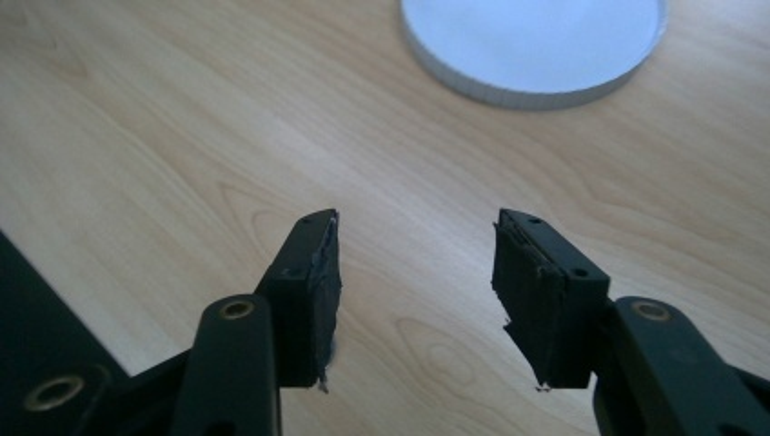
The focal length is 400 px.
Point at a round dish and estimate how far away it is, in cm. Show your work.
Location: (531, 42)
Endpoints: (414, 55), (649, 55)
Apparent span = 649 - 414 = 235 px
Real span: about 14.1 cm
Distance = focal length * real span / apparent span = 400 * 14.1 / 235 = 24.0 cm
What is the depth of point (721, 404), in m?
0.05
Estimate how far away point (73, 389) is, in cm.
5.3
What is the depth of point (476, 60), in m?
0.24
